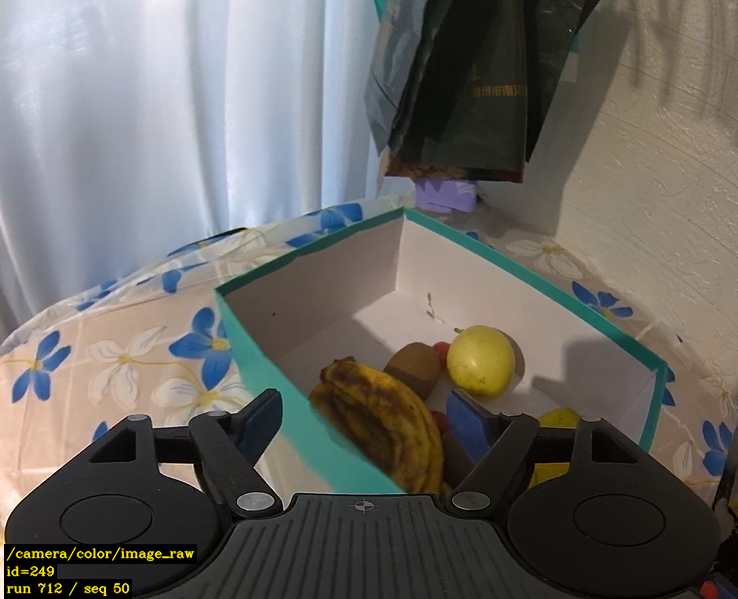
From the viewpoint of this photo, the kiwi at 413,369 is 29.6 centimeters away.
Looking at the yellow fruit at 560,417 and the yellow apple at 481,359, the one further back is the yellow apple.
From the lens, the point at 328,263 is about 32.7 centimeters away.
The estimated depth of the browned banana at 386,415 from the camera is 23.5 centimeters.
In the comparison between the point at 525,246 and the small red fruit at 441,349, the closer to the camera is the small red fruit at 441,349.
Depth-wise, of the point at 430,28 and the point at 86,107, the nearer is the point at 430,28.
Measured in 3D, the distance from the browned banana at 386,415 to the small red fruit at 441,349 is 11.3 centimeters.
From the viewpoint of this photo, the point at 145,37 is 29.1 centimeters away.
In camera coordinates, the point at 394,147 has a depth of 35.5 centimeters.
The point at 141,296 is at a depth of 38.8 centimeters.
